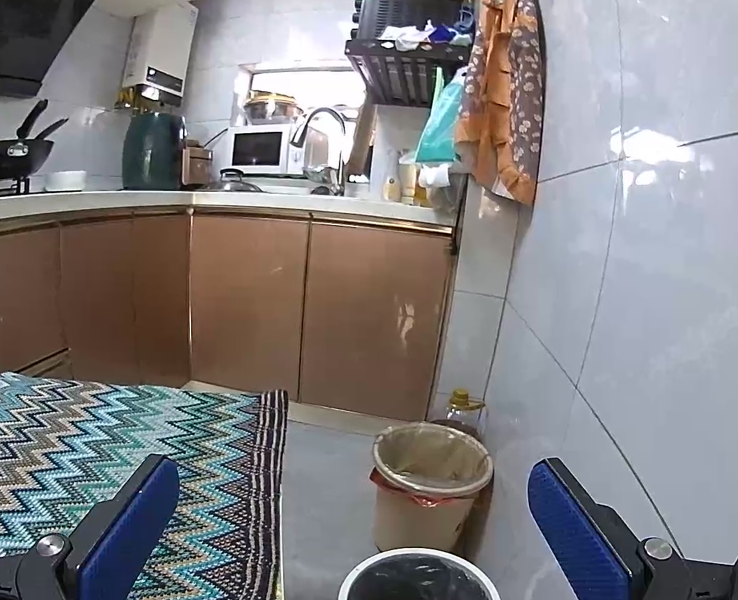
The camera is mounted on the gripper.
Are the camera and the yellow cap located at column 466, row 405 separated by more than 1.9 m?
=> No
Are the camera and the surface at column 310, row 322 separated by more than 0.83 m?
=> Yes
Are the camera and the surface at column 478, row 38 separated by more than 2 m?
=> No
Are the camera and the surface at column 239, row 284 separated by more than 0.9 m?
=> Yes
Are the camera and the surface at column 140, row 243 separated by more than 2 m?
=> No
